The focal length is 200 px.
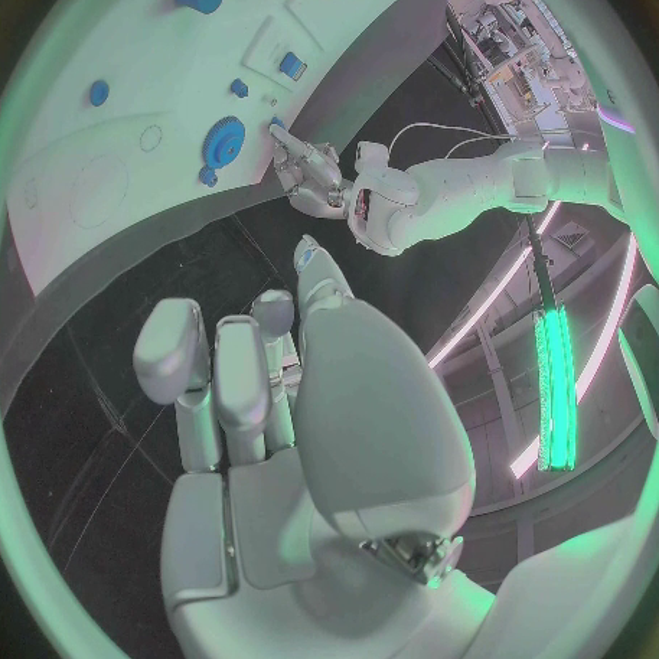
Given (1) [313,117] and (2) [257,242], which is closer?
(1) [313,117]

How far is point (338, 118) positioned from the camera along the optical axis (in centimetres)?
37.8

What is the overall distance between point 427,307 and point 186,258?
127.4 centimetres

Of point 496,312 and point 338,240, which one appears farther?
point 496,312

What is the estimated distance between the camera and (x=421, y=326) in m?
1.176

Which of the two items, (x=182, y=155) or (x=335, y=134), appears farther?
(x=335, y=134)

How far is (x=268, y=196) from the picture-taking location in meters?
0.439

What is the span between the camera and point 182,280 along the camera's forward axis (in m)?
0.589

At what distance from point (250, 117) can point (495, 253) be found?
150.7cm

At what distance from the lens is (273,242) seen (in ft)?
2.848

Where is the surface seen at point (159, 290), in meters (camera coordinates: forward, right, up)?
(0.529, -0.607, 0.109)

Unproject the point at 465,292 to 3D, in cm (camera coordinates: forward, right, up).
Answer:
(109.6, 89.8, 19.7)

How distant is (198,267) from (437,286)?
125.9cm

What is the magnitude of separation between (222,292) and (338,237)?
1.986 feet

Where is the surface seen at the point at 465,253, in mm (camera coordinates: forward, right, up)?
(1013, 853, 383)

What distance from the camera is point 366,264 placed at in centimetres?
104.3

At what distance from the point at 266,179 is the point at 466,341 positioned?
3.227m

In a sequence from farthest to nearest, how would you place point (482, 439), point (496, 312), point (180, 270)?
point (496, 312) > point (482, 439) > point (180, 270)

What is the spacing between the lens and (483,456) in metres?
1.797

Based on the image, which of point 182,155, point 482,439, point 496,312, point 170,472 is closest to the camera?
point 182,155

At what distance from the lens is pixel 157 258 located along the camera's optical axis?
49.6 centimetres

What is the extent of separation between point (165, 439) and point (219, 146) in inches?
27.23

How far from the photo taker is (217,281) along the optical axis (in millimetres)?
695
